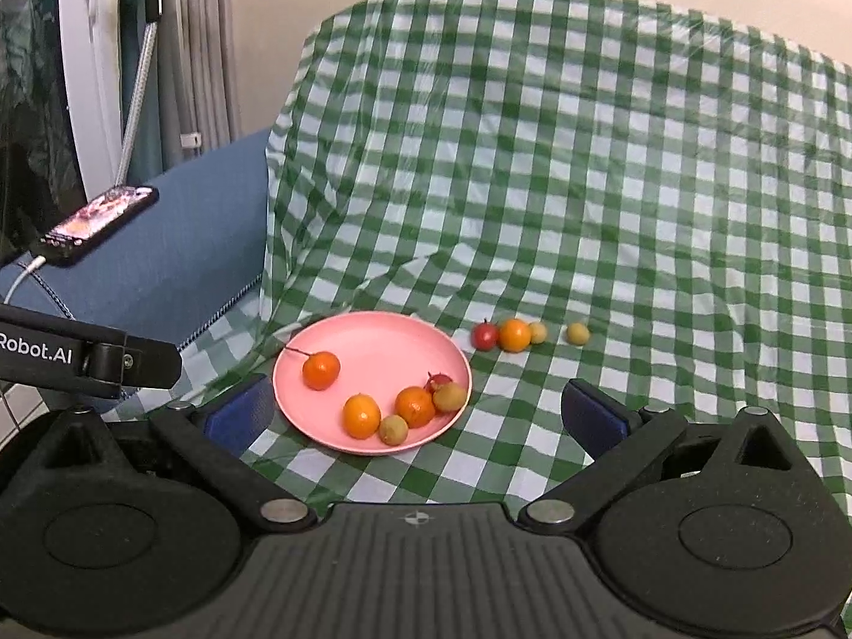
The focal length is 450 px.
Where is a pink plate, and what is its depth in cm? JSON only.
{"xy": [387, 353], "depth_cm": 49.6}
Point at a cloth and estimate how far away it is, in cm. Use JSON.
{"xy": [687, 184], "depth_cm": 61.8}
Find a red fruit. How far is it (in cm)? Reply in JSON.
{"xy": [485, 334], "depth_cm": 52.2}
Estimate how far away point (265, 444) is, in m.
0.38
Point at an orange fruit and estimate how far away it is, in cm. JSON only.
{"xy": [361, 413], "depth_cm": 39.1}
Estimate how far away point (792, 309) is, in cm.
48.9
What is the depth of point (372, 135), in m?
0.72
